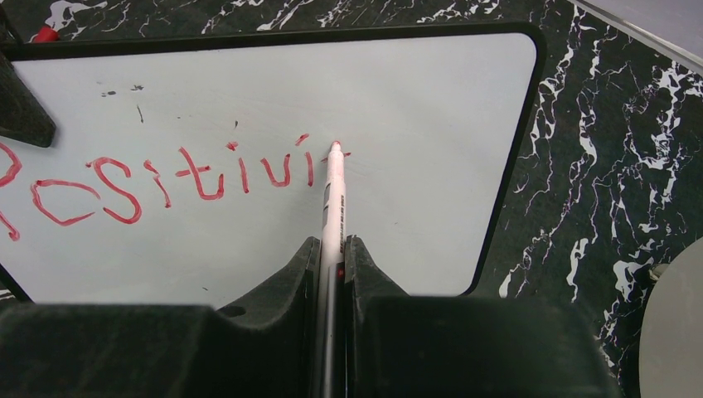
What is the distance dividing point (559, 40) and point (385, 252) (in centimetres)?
36.1

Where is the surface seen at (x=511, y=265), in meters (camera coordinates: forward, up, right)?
(0.340, -0.060, 0.151)

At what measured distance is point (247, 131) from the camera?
6.93 inches

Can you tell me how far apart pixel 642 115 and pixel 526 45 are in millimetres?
343

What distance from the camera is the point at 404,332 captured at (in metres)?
0.03

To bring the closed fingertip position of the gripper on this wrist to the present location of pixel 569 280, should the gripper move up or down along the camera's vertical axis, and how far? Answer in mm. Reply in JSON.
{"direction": "down", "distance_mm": 58}

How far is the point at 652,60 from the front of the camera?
1.411ft

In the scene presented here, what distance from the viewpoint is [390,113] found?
0.604 feet

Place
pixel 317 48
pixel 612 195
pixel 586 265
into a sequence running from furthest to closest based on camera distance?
pixel 612 195
pixel 586 265
pixel 317 48

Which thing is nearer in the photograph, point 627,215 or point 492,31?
point 492,31

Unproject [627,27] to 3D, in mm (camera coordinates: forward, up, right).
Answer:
(438, 216, 339)

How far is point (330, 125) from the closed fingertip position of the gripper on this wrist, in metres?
0.07

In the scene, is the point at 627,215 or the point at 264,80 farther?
the point at 627,215

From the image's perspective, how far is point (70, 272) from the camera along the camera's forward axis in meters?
0.20

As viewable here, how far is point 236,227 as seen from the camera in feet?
0.68

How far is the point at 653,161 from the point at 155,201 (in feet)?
1.59

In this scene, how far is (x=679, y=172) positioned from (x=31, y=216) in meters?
0.57

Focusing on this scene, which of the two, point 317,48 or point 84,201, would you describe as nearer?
point 317,48

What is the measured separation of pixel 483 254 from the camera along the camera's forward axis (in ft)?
0.85

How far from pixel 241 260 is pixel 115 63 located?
124 mm

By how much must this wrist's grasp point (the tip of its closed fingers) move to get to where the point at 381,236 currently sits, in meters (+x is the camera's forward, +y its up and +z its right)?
(0.085, -0.004, 0.027)

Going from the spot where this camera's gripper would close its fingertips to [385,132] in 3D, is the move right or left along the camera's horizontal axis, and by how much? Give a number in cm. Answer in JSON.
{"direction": "right", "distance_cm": 2.5}

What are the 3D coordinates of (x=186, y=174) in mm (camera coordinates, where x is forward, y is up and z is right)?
(183, 14, -84)

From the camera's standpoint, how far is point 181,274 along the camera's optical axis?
219mm

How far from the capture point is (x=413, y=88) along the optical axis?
178mm

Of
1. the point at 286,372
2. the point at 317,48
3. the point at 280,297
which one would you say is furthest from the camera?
the point at 317,48

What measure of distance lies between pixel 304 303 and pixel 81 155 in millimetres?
146
